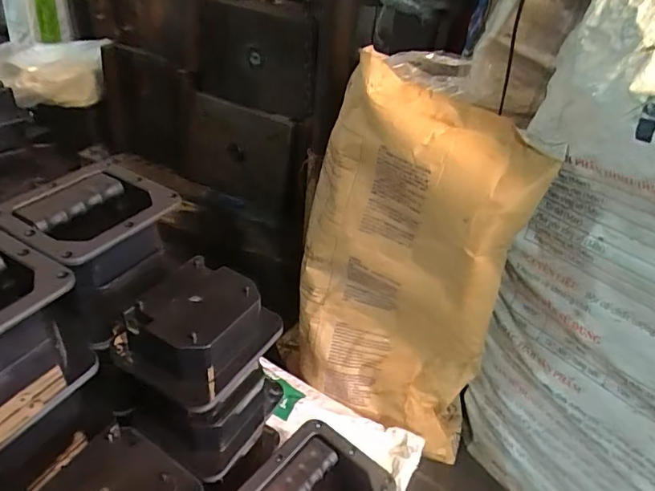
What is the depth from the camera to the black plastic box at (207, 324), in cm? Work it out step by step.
Opposite edges: (143, 382), (250, 279)
Real size across the line of sight ~ 15.8 cm
Size in the image = sqrt((250 - 143)**2 + (382 - 279)**2) = 149 px
Focal length ~ 490 px
Distance = focal length * real size / size in the image = 490 * 15.8 / 149 = 52.0 cm
